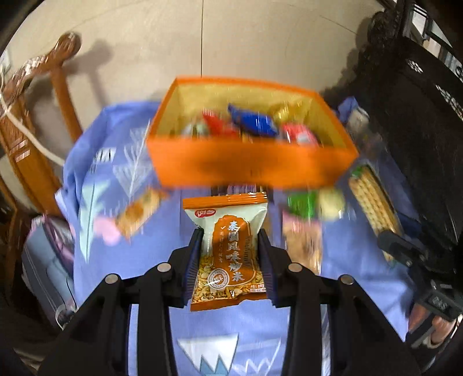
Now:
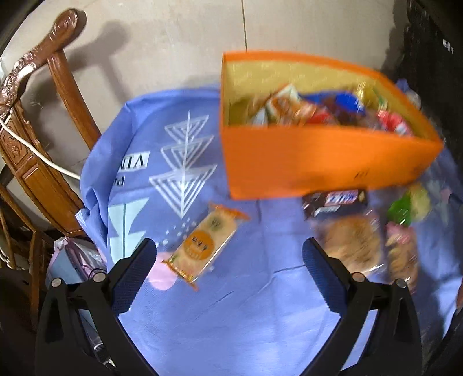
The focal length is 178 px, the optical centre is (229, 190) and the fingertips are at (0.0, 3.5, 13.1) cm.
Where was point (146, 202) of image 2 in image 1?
[108, 184]
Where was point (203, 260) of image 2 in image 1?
[135, 221]
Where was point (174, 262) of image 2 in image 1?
[117, 222]
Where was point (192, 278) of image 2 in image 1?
[127, 233]
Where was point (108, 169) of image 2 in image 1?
[86, 159]
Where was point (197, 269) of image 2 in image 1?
[131, 227]
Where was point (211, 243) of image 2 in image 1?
[142, 212]
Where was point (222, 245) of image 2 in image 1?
[149, 214]
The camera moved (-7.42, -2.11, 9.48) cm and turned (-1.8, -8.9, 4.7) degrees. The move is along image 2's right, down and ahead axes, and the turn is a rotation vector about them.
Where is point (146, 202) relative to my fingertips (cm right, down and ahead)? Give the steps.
In image 1: (108, 184)
Lens distortion: significant, but it mostly cancels in the depth
Without the rotation = (108, 184) rotated by (1.8, 8.9, -4.7) degrees = (144, 187)
Parallax in y = 187 − 202 = -15 px
Pixels from centre = 187 − 190 = -3 px
Depth = (focal length × move down − pixels from centre × move ahead) ÷ parallax = (178 × (-2.11) − (-3) × 9.48) ÷ (-15) = (-375.58 − (-28.44)) ÷ (-15) = -347.14 ÷ (-15) = 23.1 cm
Right of the camera ≈ -11.6 cm
Down from the camera ≈ 1.7 cm
Offset = (right, down, depth) − fingertips = (-11.6, 1.7, 23.1) − (0.0, 3.5, 13.1) = (-11.6, -1.8, 10.0) cm
Is that point where the fingertips would close? no
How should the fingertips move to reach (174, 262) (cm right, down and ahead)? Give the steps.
In image 1: (117, 222)
Lens distortion: significant, but it mostly cancels in the depth
Without the rotation = (117, 222) rotated by (1.8, 8.9, -4.7) degrees = (155, 221)
Parallax in y = 221 − 262 = -41 px
Pixels from centre = 221 − 190 = 31 px
Depth = (focal length × move down − pixels from centre × move ahead) ÷ parallax = (178 × (-2.11) − 31 × 9.48) ÷ (-41) = (-375.58 − 293.88) ÷ (-41) = -669.46 ÷ (-41) = 16.3 cm
Right of the camera ≈ -5.6 cm
Down from the camera ≈ 7.3 cm
Offset = (right, down, depth) − fingertips = (-5.6, 7.3, 16.3) − (0.0, 3.5, 13.1) = (-5.6, 3.8, 3.2) cm
Is that point where the fingertips would close? no
